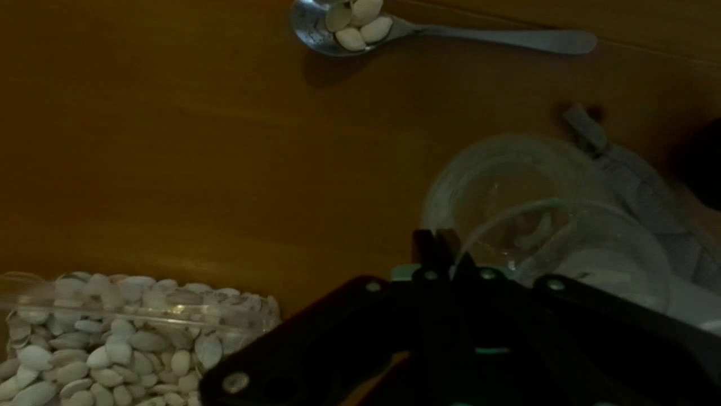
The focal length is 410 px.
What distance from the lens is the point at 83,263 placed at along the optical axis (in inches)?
10.38

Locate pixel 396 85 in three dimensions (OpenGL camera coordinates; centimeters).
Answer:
(1.9, 7.1, -24.2)

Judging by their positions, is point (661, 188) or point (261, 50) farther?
point (661, 188)

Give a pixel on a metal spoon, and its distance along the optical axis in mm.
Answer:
[495, 38], 235 mm

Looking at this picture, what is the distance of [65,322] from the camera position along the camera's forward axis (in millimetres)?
240

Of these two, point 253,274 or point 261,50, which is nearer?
point 261,50

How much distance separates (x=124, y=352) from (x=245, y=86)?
170 mm

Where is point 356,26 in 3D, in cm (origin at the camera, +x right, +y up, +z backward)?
(-0.4, 9.7, -22.5)

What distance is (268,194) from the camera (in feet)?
0.84

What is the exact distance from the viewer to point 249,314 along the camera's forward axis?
261 millimetres

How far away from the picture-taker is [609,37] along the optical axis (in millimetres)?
244

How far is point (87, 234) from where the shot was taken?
258 mm

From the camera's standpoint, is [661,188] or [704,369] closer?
[704,369]

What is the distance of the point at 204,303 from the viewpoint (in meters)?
0.26

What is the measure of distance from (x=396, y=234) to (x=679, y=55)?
203 millimetres

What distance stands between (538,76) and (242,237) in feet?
0.68

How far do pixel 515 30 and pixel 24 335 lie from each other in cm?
33.0

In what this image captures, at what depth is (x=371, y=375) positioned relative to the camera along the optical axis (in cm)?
11.9
